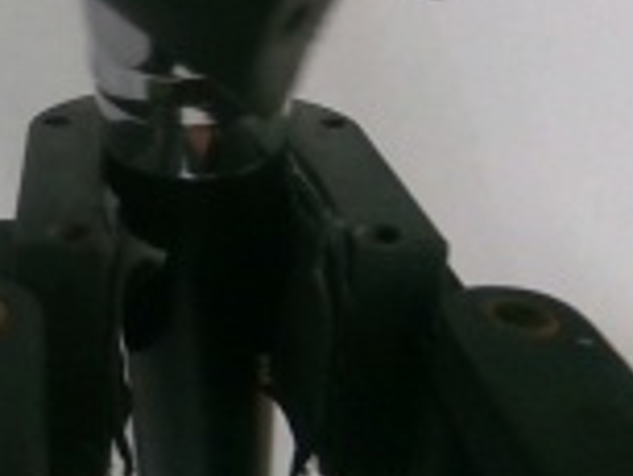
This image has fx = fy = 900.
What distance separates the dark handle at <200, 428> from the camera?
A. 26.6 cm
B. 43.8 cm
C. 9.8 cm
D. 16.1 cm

C

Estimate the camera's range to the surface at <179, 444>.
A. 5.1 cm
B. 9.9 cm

B

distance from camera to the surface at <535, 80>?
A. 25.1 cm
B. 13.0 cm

A

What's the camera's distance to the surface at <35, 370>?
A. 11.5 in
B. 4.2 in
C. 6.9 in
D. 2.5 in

D

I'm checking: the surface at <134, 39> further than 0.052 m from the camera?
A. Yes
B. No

A

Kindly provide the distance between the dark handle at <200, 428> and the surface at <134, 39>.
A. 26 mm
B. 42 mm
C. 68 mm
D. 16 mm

B

